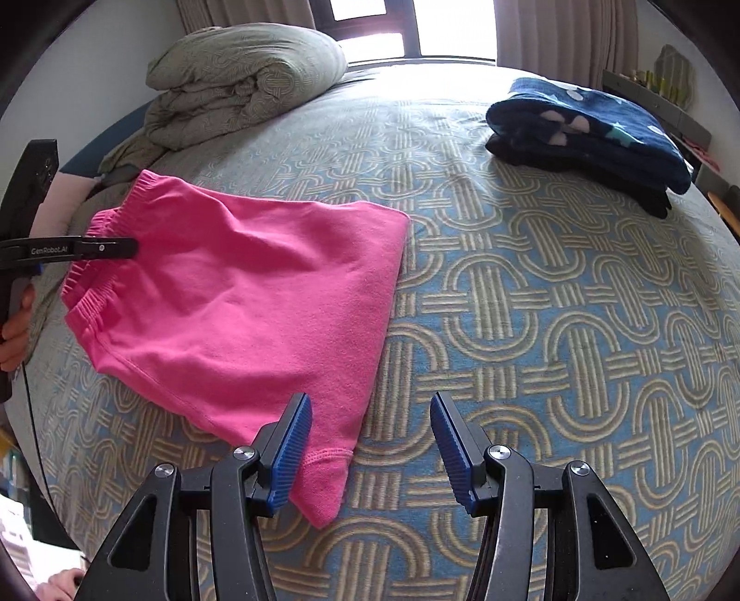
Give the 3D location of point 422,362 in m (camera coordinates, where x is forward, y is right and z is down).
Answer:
(0.169, 0.030, 0.022)

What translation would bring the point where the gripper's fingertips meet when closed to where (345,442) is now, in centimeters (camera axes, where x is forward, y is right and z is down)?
(0.6, -1.4, 2.2)

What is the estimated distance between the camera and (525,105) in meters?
0.21

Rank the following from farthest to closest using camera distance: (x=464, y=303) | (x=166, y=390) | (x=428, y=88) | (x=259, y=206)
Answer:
(x=428, y=88)
(x=259, y=206)
(x=464, y=303)
(x=166, y=390)

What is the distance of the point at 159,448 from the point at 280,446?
16.3 cm

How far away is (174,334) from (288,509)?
141 mm

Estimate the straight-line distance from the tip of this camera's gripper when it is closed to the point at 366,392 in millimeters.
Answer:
22

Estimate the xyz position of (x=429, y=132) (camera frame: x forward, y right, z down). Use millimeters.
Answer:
(359, 89, -295)

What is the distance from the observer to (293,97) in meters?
0.56

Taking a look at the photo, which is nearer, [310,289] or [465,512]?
[465,512]

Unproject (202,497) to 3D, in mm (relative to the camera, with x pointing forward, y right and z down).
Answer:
(63, -50, 51)

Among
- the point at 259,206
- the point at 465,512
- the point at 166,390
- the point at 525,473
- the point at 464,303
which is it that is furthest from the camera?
the point at 259,206

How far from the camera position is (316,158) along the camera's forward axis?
0.37 meters

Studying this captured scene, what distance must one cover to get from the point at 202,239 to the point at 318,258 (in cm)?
10.9

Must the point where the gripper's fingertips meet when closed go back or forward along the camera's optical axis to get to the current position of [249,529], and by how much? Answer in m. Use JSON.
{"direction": "back", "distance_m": 0.079}

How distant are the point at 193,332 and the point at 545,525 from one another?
0.802 ft

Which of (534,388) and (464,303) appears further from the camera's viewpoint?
(464,303)

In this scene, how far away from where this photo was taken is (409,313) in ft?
0.62

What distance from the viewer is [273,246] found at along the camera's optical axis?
7.89 inches

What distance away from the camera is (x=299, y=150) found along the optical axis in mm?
403

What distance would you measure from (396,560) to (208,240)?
26.1 cm

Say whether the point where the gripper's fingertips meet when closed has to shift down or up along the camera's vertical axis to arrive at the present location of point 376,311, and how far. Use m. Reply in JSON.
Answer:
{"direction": "up", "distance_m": 0.045}

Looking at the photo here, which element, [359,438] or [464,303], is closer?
[359,438]

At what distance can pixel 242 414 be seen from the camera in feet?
0.46

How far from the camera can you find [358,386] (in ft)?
0.49

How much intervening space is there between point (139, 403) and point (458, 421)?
25.8cm

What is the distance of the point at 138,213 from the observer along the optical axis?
18.0 centimetres
